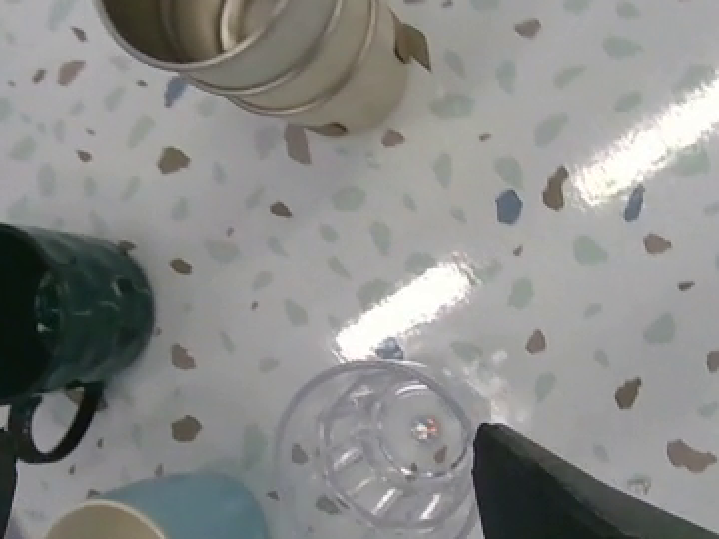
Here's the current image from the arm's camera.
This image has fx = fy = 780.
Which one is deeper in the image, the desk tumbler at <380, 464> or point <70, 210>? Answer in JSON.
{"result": "point <70, 210>"}
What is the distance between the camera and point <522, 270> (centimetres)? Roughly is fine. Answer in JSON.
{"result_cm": 37}
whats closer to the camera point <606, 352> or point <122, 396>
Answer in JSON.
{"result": "point <606, 352>"}
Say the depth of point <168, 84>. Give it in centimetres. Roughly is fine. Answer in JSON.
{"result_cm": 43}
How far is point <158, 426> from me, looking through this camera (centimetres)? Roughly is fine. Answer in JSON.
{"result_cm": 42}
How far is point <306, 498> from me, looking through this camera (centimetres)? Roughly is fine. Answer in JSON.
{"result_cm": 40}
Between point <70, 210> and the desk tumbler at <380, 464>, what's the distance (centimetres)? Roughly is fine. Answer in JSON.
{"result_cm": 23}
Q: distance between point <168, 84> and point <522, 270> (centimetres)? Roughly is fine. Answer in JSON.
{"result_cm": 21}
